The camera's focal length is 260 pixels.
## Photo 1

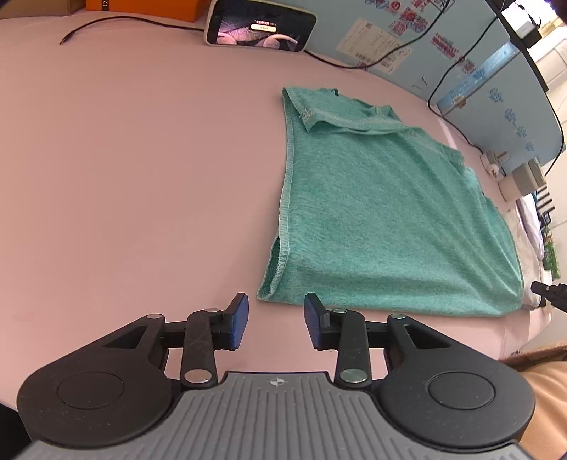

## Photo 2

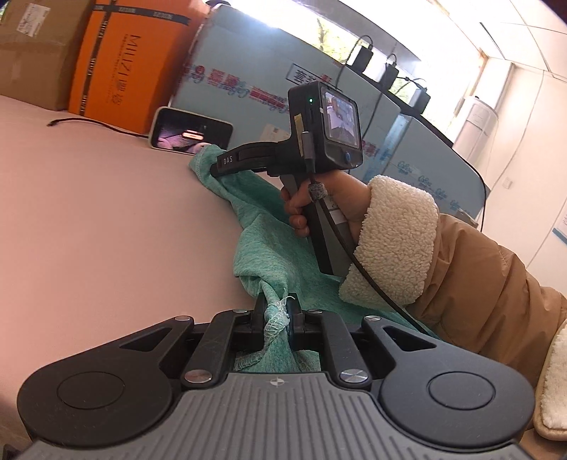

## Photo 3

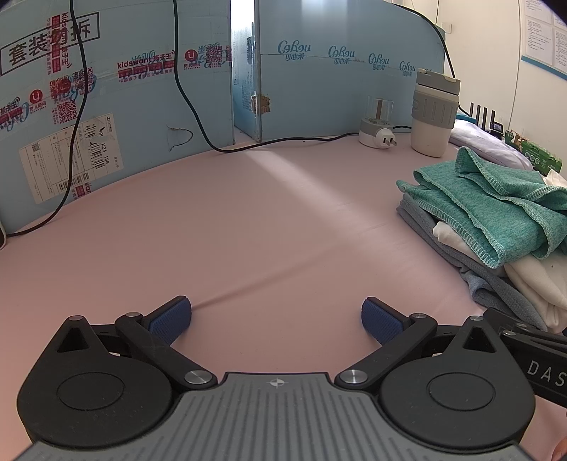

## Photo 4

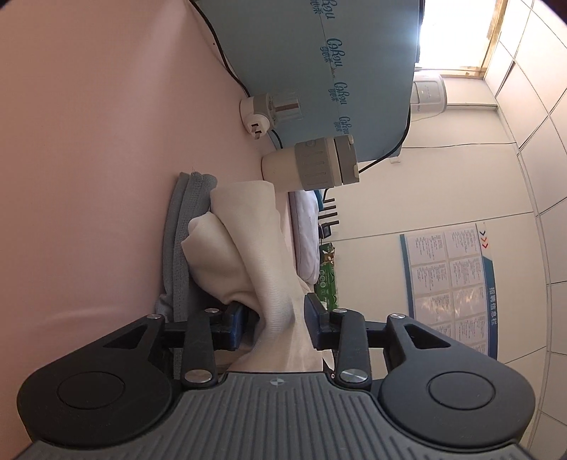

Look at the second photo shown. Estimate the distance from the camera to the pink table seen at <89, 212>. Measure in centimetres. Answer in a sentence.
I'd say 20.5 centimeters.
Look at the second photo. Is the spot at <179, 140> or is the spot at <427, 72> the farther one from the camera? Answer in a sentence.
The spot at <427, 72> lies farther out.
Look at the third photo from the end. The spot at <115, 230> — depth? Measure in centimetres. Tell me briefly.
Around 20.6 centimeters.
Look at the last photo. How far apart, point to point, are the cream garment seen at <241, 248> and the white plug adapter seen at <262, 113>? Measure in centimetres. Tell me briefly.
About 26.8 centimeters, straight-line.
